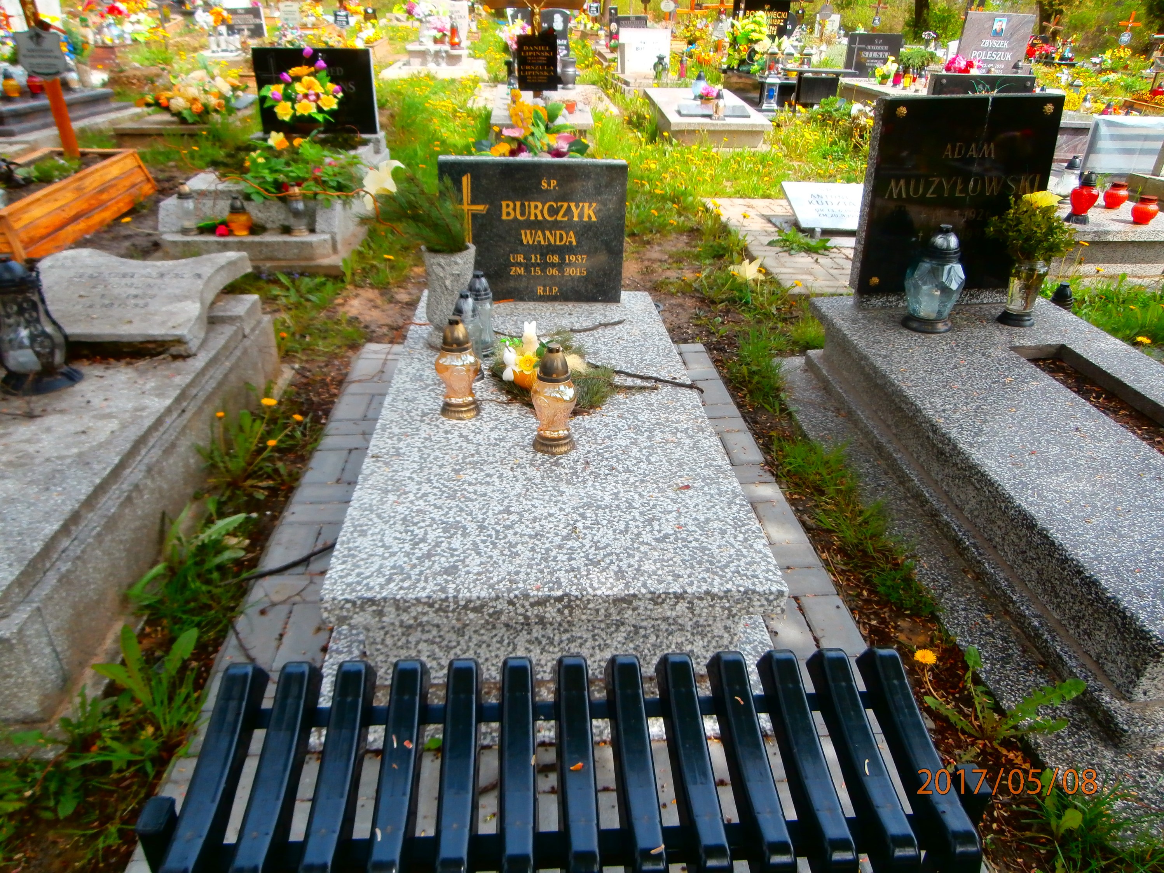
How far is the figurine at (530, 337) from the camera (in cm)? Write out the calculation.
Endpoints: (530, 321), (531, 354)
True size ≈ 8.9 cm
Apparent size = √((531 - 530)² + (354 - 321)²) = 33 px
Focal length ≈ 810 px
Depth = focal length · true size / apparent size = 810 · 8.9 / 33 = 218.5 cm
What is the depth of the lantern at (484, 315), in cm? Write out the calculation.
Endpoints: (475, 270), (491, 353)
True size ≈ 24.2 cm
Apparent size = √((491 - 475)² + (353 - 270)²) = 85 px
Depth = focal length · true size / apparent size = 810 · 24.2 / 85 = 230.6 cm
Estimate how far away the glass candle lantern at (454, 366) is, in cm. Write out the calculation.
Endpoints: (457, 316), (457, 419)
True size ≈ 25.1 cm
Apparent size = 419 - 316 = 103 px
Depth = focal length · true size / apparent size = 810 · 25.1 / 103 = 197.4 cm
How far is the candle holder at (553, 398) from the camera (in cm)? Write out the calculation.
Endpoints: (553, 342), (553, 455)
True size ≈ 25.8 cm
Apparent size = 455 - 342 = 113 px
Depth = focal length · true size / apparent size = 810 · 25.8 / 113 = 184.9 cm
